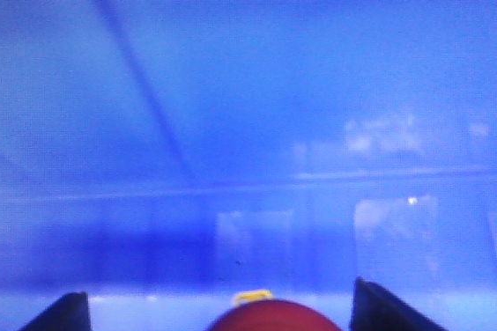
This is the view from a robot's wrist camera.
From the wrist cam's point of view, where is the smooth-walled blue plastic crate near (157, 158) relative to the gripper's aim, horizontally and vertically?
1) left 2.1 cm, then down 3.4 cm
2) left 2.1 cm, then up 3.4 cm
3) right 2.1 cm, then down 3.4 cm
4) right 2.1 cm, then up 3.4 cm
2) left 2.1 cm, then up 3.4 cm

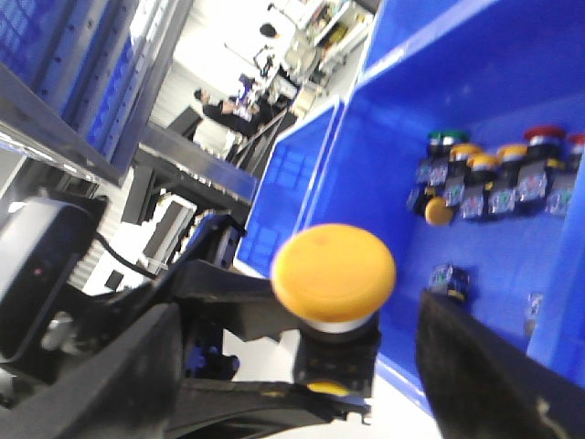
From the wrist cam's point of view, where is the yellow button near (334, 270) relative to the gripper's aim, horizontally and vertically?
Right 1.2 cm, then up 0.5 cm.

